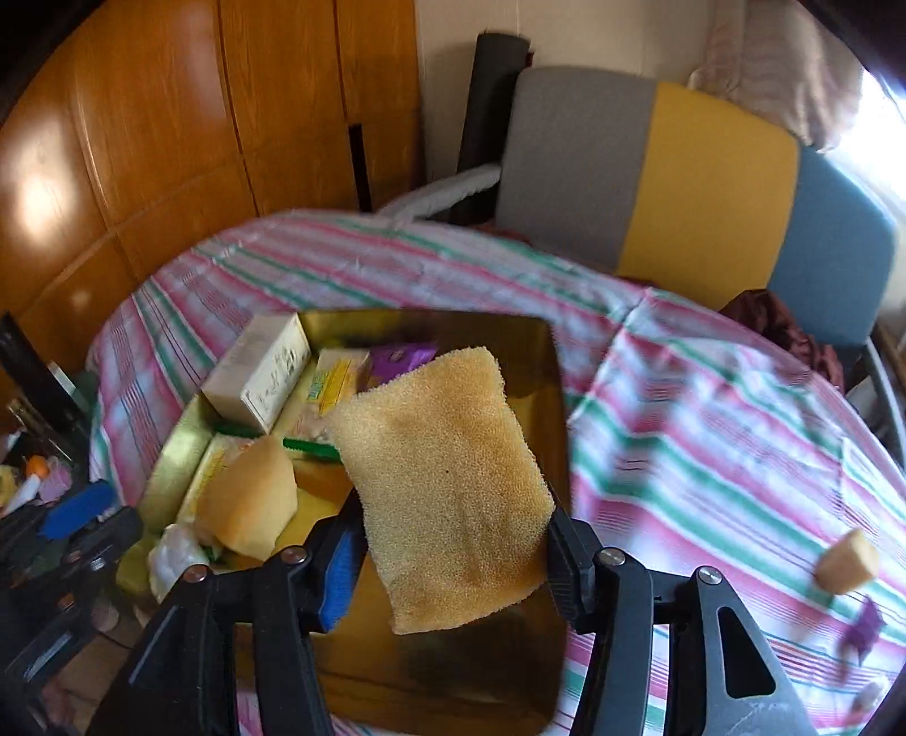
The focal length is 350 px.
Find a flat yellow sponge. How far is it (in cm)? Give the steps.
Position in the image: (448, 480)
Edge pixels: (363, 519), (535, 462)
Span in the image = √((535 − 363)² + (519 − 462)²) = 181 px
True span ≈ 5.3 cm
Distance from the camera = focal length × true span / span in the image = 350 × 5.3 / 181 = 10.2 cm
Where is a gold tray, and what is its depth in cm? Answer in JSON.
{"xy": [542, 362], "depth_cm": 27.2}
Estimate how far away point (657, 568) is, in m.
0.176
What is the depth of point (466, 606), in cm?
8.8
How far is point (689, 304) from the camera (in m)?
0.392
